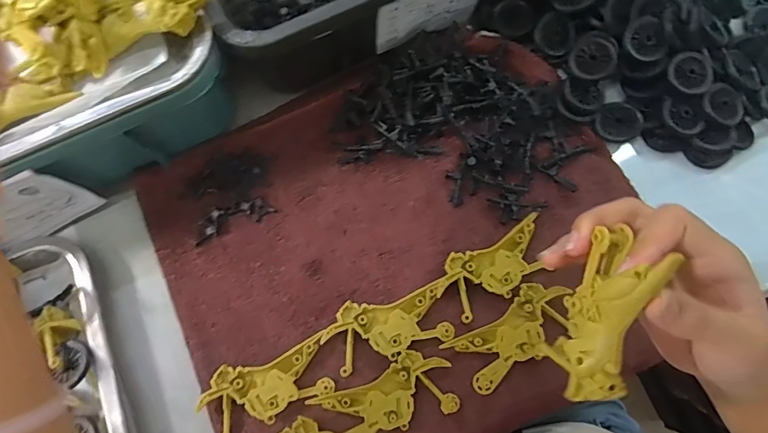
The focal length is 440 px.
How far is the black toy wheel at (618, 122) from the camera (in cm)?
38.2
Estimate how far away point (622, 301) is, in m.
0.218
